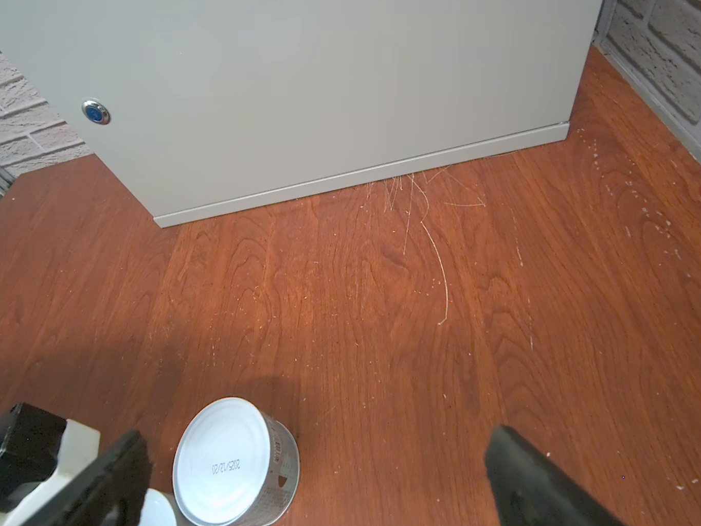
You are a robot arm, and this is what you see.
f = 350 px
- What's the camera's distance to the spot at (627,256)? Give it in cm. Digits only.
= 32.2
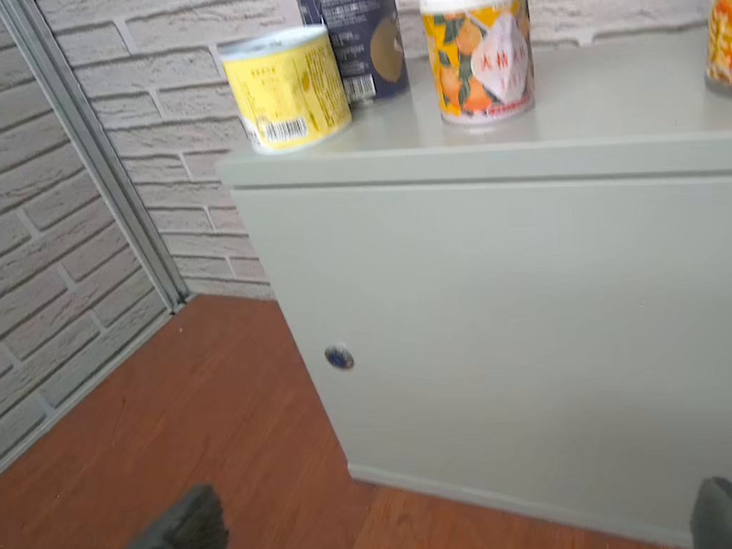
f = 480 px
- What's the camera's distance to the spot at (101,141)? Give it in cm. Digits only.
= 87.5
